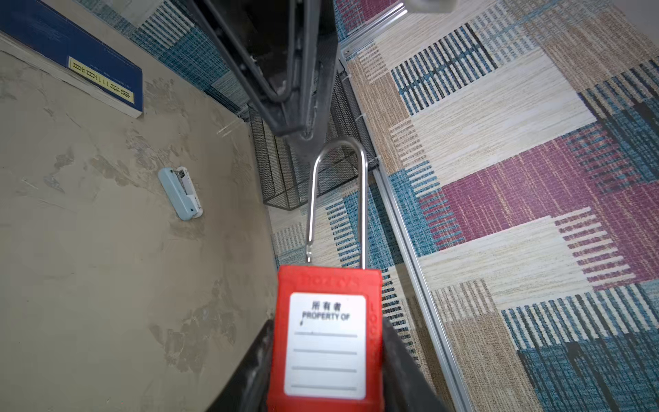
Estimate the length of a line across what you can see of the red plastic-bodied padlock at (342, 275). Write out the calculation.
Actual size ≈ 3.6 cm
Opposite edges: (278, 275), (381, 275)
Apparent size = 381 - 278 = 103 px
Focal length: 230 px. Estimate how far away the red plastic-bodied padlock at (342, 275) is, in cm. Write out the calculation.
Distance from the camera = focal length * actual size / apparent size = 230 * 3.6 / 103 = 8.0 cm
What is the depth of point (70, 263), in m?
0.304
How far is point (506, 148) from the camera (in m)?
0.522
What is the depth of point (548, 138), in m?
0.490
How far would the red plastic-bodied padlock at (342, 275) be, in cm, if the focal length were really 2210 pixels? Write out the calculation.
Distance from the camera = focal length * actual size / apparent size = 2210 * 3.6 / 103 = 77.2 cm
